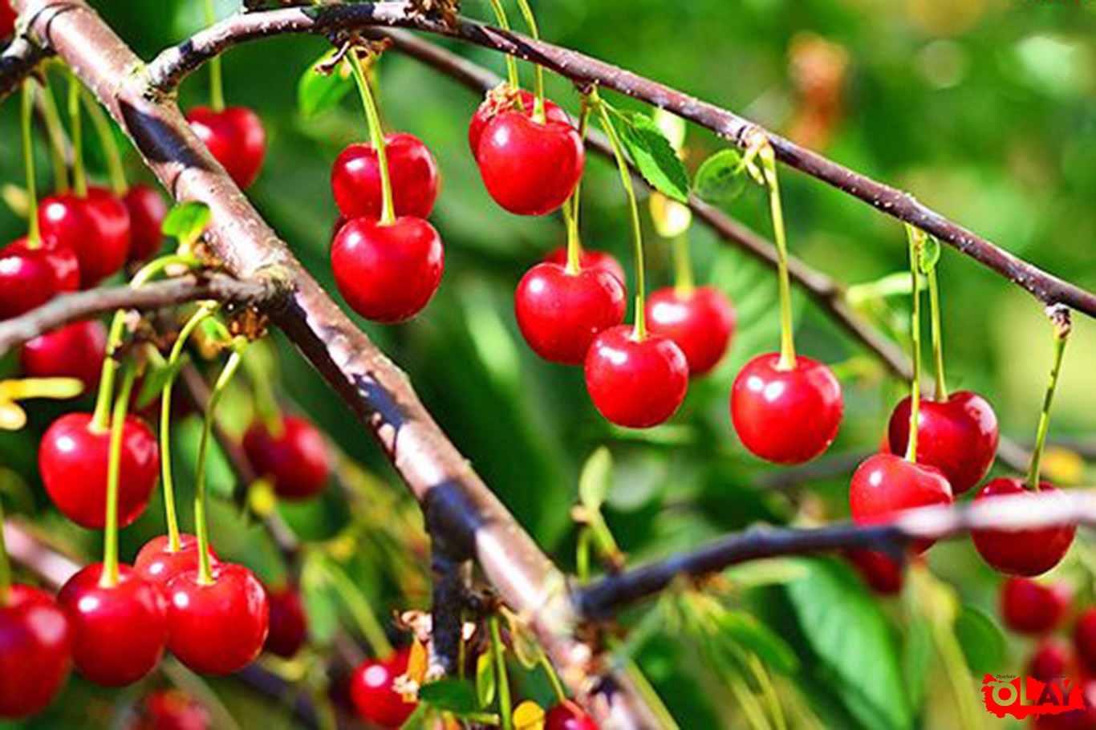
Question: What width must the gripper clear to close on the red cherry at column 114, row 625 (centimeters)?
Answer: 1.9 cm or so.

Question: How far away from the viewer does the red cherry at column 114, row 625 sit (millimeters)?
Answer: Estimated at 395 mm.

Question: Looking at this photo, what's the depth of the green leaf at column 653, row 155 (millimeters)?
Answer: Roughly 417 mm.

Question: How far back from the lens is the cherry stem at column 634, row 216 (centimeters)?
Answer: 43.3 cm.

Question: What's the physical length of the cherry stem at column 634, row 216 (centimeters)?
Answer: Roughly 4.2 cm at its longest.

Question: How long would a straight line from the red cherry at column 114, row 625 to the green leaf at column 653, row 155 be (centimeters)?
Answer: They're about 11.4 cm apart.

